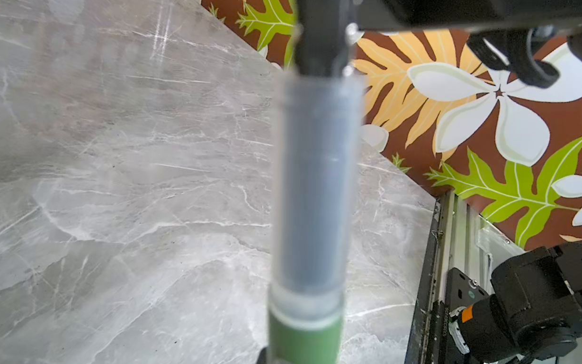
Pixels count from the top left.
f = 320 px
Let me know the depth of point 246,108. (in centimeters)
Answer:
Point 246,108 sits about 50.7cm away.
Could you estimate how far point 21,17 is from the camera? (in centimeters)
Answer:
It's 40.9cm away.
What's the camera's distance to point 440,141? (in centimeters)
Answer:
Roughly 61.6cm from the viewpoint.
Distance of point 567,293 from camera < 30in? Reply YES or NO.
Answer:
YES
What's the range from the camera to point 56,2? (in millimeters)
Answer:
It's roughly 458mm from the lens.
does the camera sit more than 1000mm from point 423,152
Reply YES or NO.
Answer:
NO
